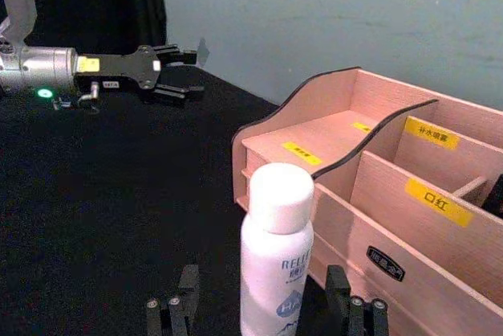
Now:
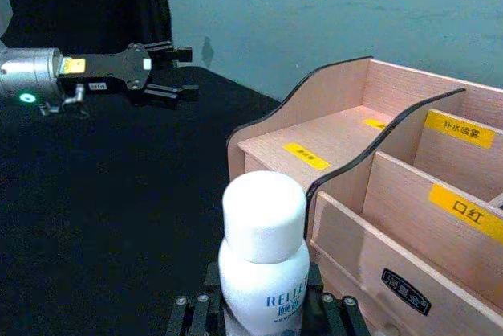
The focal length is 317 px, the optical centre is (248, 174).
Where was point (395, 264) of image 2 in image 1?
[379, 243]
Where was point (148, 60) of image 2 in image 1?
[157, 62]
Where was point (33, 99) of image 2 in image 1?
[49, 94]
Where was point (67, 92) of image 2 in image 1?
[82, 89]
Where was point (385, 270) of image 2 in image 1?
[369, 247]
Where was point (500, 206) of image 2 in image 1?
[461, 197]
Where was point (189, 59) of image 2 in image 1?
[194, 62]
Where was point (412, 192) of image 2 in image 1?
[392, 185]
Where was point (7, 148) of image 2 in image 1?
[12, 139]
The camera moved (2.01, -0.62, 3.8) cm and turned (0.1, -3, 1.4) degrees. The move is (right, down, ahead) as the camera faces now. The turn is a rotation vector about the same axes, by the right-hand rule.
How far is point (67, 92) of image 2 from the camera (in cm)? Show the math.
Match in image 1: (82, 89)
Lens distortion: small
Without the rotation = (82, 89) rotated by (-0.1, 3, -1.4) degrees = (101, 96)
Disparity in x = 101 - 67 = 34 px
Pixels from centre = 101 - 248 = -147 px
Depth = (focal length × move right - pixels from centre × move ahead) / disparity = (317 × 2.01 - (-147) × 3.8) / 34 = (637.17 - (-558.6)) / 34 = 1195.77 / 34 = 35.2 cm
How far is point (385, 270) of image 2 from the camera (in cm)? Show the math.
Match in image 1: (369, 247)
Lens distortion: small
Without the rotation = (369, 247) rotated by (-0.1, 3, -1.4) degrees = (390, 246)
Disparity in y = 246 - 270 = -24 px
Pixels from centre = 246 - 174 = 72 px
Depth = (focal length × move down - pixels from centre × move ahead) / disparity = (317 × (-0.62) - 72 × 3.8) / (-24) = (-196.54 - 273.6) / (-24) = -470.14 / (-24) = 19.6 cm
